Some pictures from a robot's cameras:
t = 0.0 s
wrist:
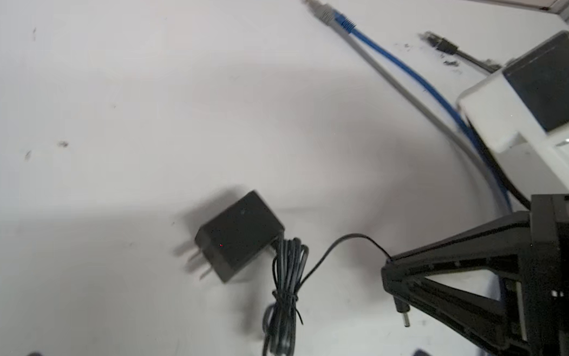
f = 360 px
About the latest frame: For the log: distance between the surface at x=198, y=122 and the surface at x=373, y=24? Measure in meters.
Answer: Approx. 0.293 metres
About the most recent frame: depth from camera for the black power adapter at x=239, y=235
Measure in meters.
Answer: Approx. 0.236 metres
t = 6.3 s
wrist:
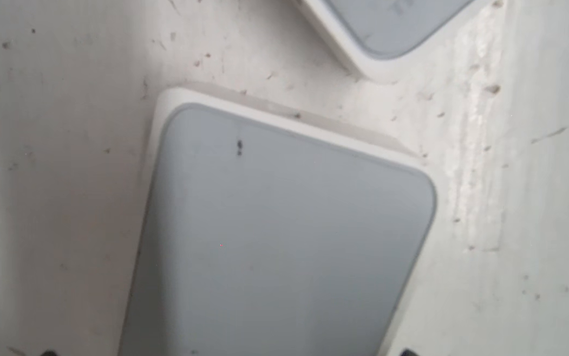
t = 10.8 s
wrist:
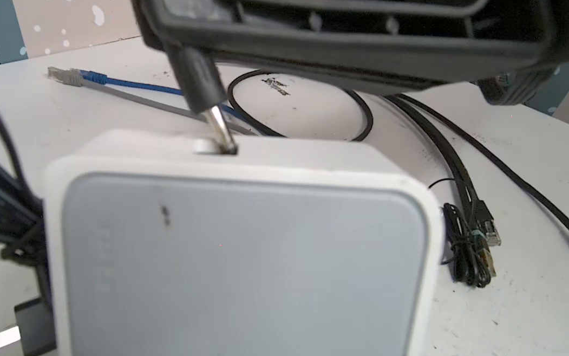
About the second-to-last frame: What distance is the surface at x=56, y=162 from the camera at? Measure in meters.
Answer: Approx. 0.108 metres
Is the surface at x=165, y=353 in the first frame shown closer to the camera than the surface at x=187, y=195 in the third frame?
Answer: No
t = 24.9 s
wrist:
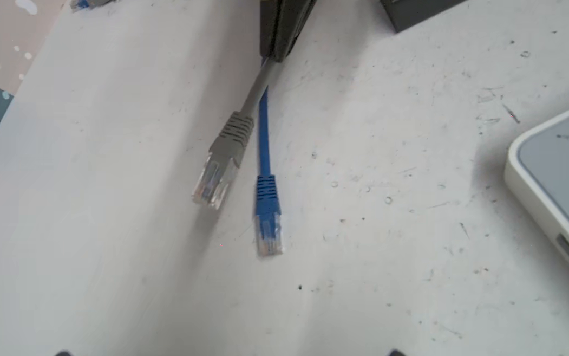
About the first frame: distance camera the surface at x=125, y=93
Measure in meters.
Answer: Approx. 0.283 metres
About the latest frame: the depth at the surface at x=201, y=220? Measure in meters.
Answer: Approx. 0.236 metres
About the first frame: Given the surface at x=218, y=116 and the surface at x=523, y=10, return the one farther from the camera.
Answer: The surface at x=523, y=10
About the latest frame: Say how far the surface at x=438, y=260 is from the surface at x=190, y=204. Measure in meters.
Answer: Approx. 0.147 metres
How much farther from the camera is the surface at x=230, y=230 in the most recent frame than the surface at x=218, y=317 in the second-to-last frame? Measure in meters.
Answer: 0.157 metres
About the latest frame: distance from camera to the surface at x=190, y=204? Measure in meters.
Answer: Approx. 0.243 metres
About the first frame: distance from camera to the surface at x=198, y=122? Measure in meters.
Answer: Approx. 0.298 metres
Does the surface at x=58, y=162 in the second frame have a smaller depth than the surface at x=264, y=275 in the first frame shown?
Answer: Yes
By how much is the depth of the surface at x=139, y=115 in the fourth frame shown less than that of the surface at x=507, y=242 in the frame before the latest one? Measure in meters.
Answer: 0.054 metres
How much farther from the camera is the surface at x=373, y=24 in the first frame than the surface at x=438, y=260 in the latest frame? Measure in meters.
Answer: 0.299 metres
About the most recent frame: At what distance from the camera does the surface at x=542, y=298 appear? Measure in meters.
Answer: Approx. 0.165 metres
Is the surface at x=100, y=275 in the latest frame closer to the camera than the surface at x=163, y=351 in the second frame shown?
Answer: No
